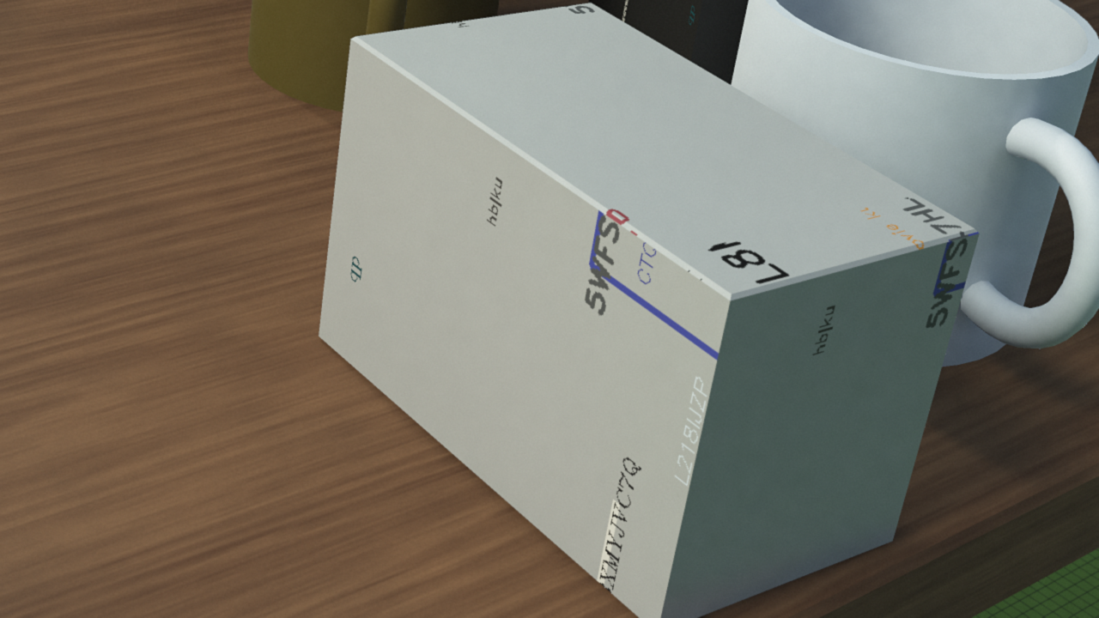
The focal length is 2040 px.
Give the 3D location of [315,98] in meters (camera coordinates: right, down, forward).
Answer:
(-0.068, -0.061, 0.594)

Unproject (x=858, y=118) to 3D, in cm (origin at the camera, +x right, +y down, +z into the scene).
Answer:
(7.3, -4.5, 48.1)

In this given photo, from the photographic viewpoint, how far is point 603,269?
390mm

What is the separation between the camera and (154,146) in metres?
0.556

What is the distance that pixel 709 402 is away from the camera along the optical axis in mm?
374

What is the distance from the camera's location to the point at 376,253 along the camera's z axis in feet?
1.484

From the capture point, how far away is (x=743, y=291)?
0.366 m

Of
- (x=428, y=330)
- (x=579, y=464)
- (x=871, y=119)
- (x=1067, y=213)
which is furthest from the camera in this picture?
(x=1067, y=213)

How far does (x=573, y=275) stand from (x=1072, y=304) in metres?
0.138

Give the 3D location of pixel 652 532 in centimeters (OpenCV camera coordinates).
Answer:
(2.0, 4.3, 39.5)

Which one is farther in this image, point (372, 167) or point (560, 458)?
point (372, 167)

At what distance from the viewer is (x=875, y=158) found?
48.4 cm

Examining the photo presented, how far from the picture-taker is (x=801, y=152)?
424mm

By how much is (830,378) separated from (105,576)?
0.145m

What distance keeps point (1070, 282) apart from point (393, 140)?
16.0cm

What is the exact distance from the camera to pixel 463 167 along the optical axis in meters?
0.420

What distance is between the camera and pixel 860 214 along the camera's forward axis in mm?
402

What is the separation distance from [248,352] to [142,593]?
0.093 meters

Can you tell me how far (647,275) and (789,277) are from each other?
2.7cm

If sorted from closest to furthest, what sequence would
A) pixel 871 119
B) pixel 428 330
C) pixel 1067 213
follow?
pixel 428 330 < pixel 871 119 < pixel 1067 213

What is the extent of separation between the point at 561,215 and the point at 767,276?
47mm

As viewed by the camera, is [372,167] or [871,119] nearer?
[372,167]
